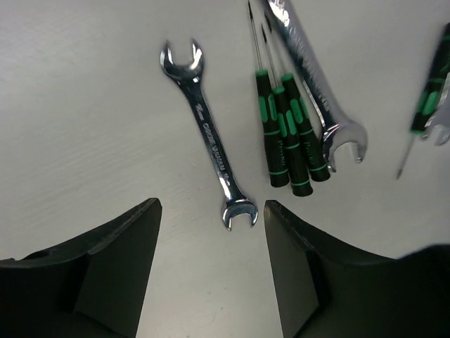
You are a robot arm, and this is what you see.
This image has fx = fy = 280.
Operator: For reaching the silver open-end wrench at x=339, y=130, does the small open-end wrench at x=186, y=75 go up or down in the picture?
Robot: Down.
Operator: in the photo, which way should the gripper shift sideways to get in line with the small open-end wrench at x=186, y=75?
Robot: Left.
Operator: Across the image, toward the silver open-end wrench at x=339, y=130, which way does the small open-end wrench at x=186, y=75 need to go? Left or right?
Robot: Right.
